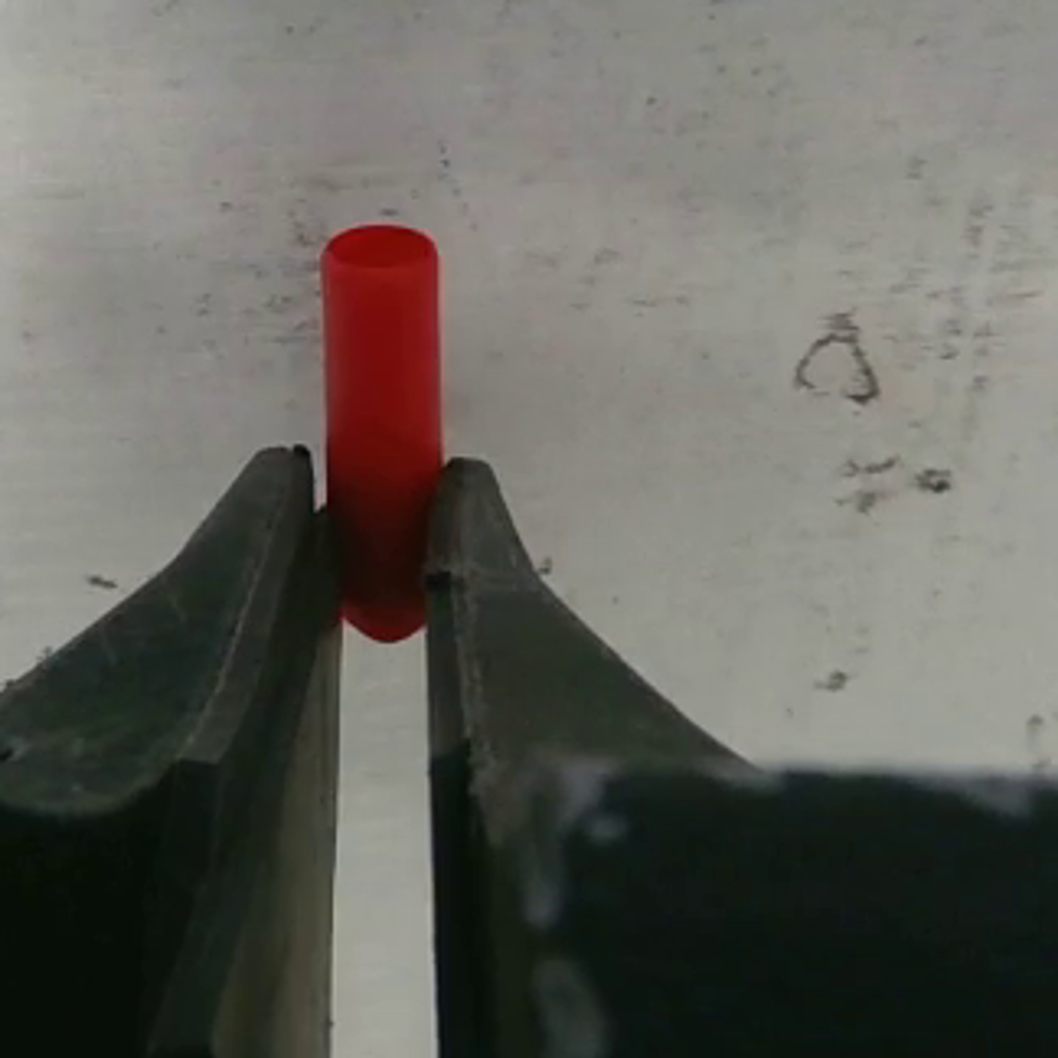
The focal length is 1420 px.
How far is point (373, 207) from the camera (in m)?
0.174
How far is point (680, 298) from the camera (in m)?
0.184
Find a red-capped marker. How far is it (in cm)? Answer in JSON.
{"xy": [383, 429], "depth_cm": 13.2}
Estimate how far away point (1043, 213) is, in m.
0.187
